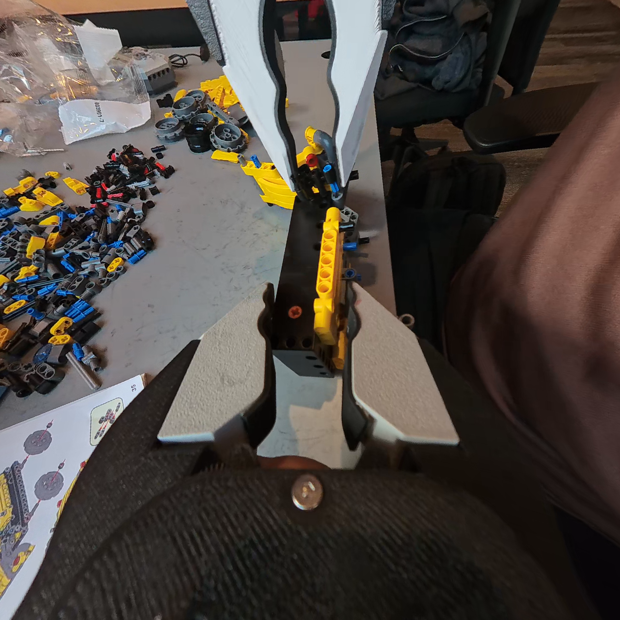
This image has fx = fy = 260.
Q1. Work out how far the spot at x=420, y=344 is from the camera's viewpoint.
A1. 91 mm

Q2. Is it the spot at x=233, y=166 or the spot at x=561, y=246 that's closer to the camera?
A2. the spot at x=561, y=246

Q3. Tell me the distance from the viewpoint to the spot at x=500, y=390.
A3. 203 mm

